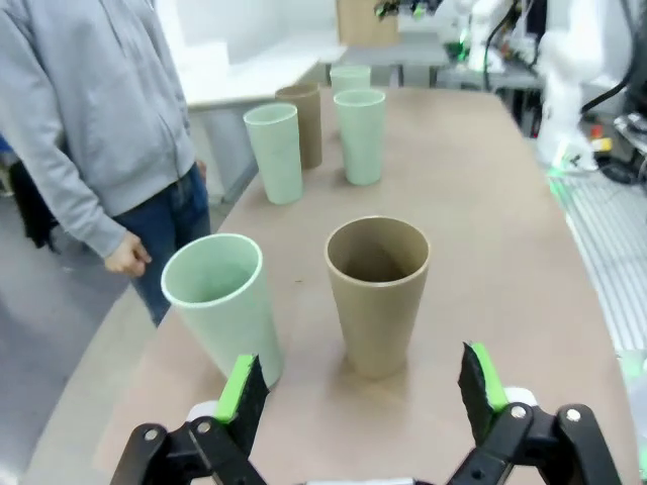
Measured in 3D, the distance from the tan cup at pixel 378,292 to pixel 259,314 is 10.5 centimeters.
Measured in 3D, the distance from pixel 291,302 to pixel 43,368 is 179.1 centimeters.
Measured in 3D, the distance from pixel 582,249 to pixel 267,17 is 330.8 centimeters.
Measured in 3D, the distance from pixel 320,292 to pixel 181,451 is 40.0 centimeters.
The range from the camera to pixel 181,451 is 8.5 centimeters.
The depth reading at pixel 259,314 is 30.6 centimeters.
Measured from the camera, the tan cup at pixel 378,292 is 26.8 centimeters away.
